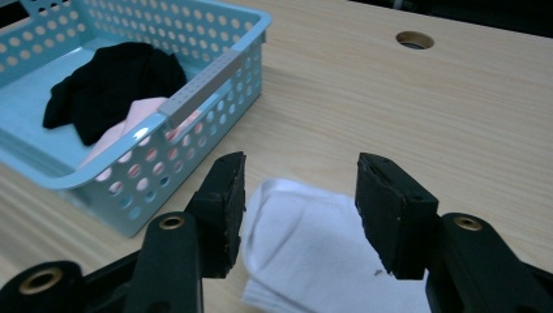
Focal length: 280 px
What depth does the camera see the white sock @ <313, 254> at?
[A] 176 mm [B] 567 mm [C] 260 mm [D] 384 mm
[A]
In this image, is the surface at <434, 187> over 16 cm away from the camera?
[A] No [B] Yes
[B]
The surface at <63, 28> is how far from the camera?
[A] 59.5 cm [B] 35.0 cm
[B]
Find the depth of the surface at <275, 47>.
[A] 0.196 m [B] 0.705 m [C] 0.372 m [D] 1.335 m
[C]
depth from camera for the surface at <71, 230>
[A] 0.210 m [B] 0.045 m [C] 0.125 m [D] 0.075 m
[A]
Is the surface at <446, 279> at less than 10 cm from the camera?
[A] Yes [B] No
[A]
